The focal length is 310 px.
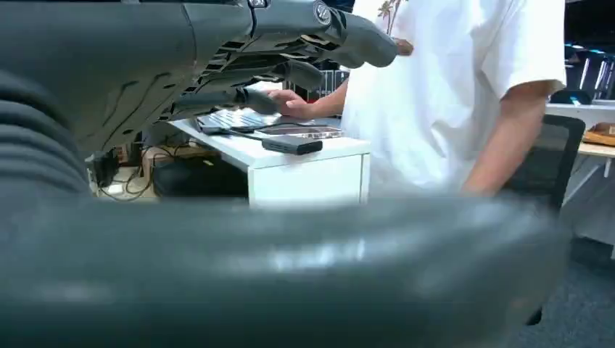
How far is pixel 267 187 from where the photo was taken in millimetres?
380

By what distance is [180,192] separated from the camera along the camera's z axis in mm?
760

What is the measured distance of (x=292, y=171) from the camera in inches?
15.40
